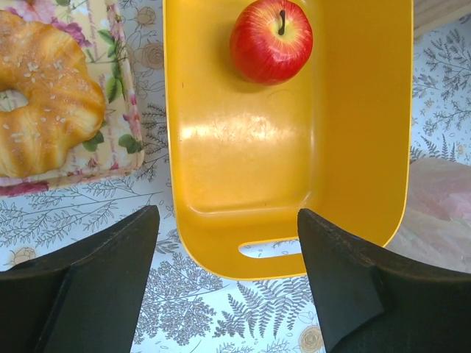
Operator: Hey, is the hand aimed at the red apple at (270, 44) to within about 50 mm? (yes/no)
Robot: Yes
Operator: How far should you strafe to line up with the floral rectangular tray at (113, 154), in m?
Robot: Left by 0.115 m
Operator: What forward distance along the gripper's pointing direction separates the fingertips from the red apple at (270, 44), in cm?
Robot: 17.6 cm
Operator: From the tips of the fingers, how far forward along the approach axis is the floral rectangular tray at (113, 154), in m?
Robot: 0.121 m
